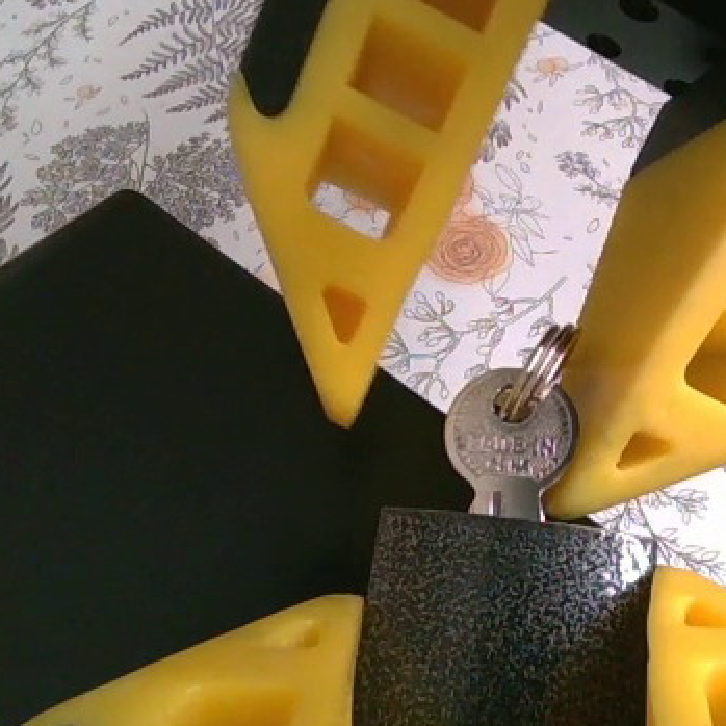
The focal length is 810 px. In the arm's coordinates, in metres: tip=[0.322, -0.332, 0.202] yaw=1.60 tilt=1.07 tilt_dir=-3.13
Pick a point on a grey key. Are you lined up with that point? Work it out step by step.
Grey key: pixel (508, 464)
Going straight down, the gripper lands at: (492, 628)
Offset right in the picture ≈ 0.001 m
Offset up in the picture ≈ 0.017 m
Picture right, in the arm's axes = (cos(yaw), sin(yaw)) = (cos(1.60), sin(1.60)) = (-0.029, 1.000)
Picture up, in the arm's axes = (-sin(yaw), cos(yaw)) = (-1.000, -0.029)
Move = offset right × picture right + offset up × picture up = 0.001 × (-0.029, 1.000) + 0.017 × (-1.000, -0.029) = (-0.017, 0.001) m
Target = tip + move = (0.322, -0.332) + (-0.017, 0.001) = (0.305, -0.331) m
Distance to move = √((-0.017)² + 0.001²) = 0.017 m
Lined up (within 0.02 m)? 0.017 < 0.02, so yes
